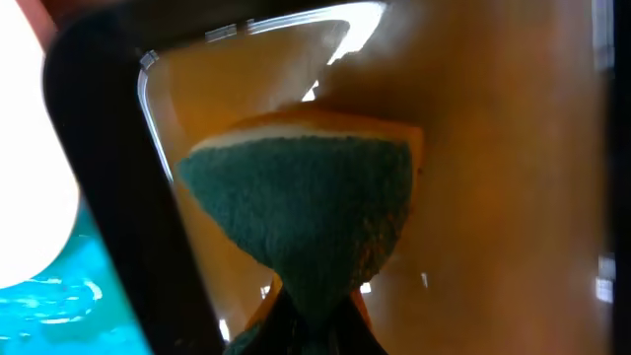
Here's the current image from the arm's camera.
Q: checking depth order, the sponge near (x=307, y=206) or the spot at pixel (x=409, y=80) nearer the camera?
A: The sponge near (x=307, y=206), I think.
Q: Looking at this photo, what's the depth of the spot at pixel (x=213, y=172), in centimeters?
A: 7.8 cm.
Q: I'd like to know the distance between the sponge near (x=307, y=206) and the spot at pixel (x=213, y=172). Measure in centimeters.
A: Best guess: 2.5 cm.
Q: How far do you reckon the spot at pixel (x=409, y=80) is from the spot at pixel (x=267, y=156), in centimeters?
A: Around 7.0 cm, point to point.
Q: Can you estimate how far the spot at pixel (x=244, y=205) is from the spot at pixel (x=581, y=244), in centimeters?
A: Approximately 13.6 cm.
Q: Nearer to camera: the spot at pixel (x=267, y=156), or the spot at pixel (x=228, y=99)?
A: The spot at pixel (x=267, y=156) is closer.
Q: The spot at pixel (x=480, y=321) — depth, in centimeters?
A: Depth: 14.2 cm.
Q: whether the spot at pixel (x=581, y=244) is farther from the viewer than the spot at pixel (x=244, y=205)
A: Yes.
